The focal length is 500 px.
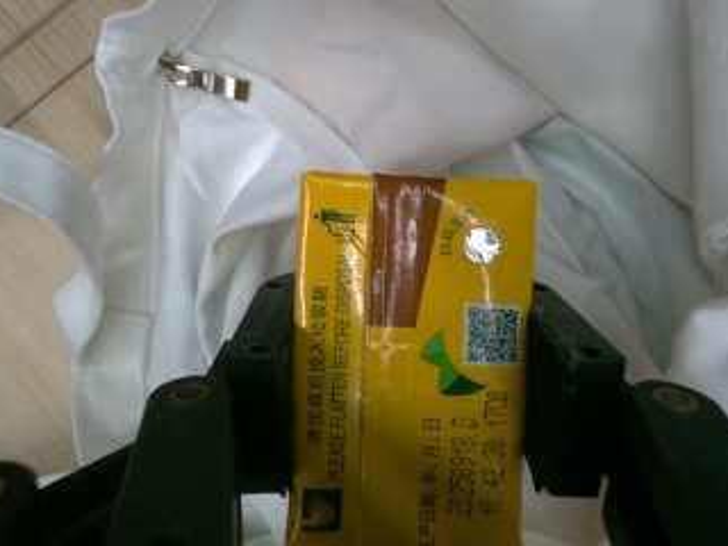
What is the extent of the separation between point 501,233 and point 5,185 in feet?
0.460

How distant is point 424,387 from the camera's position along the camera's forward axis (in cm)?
8.0

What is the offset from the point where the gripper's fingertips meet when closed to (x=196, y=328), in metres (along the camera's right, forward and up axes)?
(-0.068, 0.070, -0.014)

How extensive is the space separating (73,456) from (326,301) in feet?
0.614

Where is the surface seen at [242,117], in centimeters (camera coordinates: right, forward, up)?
(-4.8, 19.5, 6.2)

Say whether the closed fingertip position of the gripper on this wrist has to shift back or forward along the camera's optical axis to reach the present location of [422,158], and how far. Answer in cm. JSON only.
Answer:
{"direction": "forward", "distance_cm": 6.5}

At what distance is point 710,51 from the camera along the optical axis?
0.128m

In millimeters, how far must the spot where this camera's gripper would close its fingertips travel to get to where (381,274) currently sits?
34

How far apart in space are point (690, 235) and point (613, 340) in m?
0.050

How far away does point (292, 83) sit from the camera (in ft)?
0.632

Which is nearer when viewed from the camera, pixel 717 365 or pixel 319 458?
pixel 319 458

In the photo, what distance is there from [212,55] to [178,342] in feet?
0.370

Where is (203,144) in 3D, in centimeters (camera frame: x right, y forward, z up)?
(-6.1, 18.7, 4.9)

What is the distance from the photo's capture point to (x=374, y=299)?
7.9cm

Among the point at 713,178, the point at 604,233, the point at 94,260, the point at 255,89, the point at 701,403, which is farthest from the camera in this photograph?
the point at 604,233

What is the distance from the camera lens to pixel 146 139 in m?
0.190

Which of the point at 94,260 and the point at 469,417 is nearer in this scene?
the point at 469,417

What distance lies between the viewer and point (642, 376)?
0.200m

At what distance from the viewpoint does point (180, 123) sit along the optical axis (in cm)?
19.0

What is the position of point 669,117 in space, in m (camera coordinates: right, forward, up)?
(0.098, 0.160, 0.050)

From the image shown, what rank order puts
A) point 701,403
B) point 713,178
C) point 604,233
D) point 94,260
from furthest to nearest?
1. point 604,233
2. point 94,260
3. point 713,178
4. point 701,403

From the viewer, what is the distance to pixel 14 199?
0.139 metres

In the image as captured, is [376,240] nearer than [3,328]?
Yes

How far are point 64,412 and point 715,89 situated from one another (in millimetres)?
254

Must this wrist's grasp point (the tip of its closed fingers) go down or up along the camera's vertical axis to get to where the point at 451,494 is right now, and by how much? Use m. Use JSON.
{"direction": "down", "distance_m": 0.029}

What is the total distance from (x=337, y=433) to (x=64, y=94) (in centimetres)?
20.5

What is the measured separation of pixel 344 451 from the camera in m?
0.079
